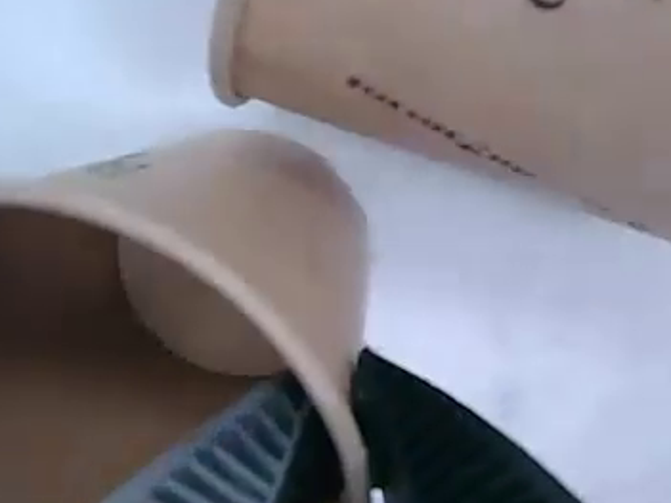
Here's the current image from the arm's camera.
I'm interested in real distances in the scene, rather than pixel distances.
* **distance between the spot at 92,96 and the spot at 46,92:** 1.0 centimetres.
* **the spot at 522,318 camera range:** 17.5 centimetres.
* **the spot at 341,138 camera depth:** 17.2 centimetres.
* **direct distance the spot at 341,138–the spot at 561,272:** 5.1 centimetres.
* **distance the spot at 366,217 to the spot at 572,347:** 4.9 centimetres.
